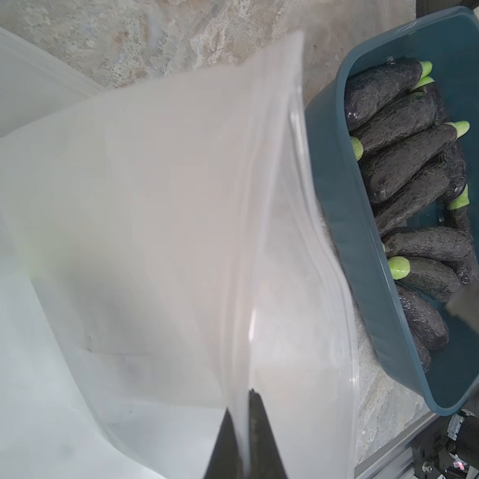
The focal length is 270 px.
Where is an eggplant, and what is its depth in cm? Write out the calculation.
Pixel: (441, 243)
Edges: (427, 228), (427, 258)
Size in the image = 258 − 228 = 30 px
True size ≈ 3.4 cm
Depth = focal length × true size ÷ size in the image = 270 × 3.4 ÷ 30 = 30.6 cm
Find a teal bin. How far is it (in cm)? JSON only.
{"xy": [444, 38], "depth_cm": 30.0}
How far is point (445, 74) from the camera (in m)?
0.327
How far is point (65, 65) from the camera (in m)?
0.176
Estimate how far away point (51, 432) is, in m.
0.178
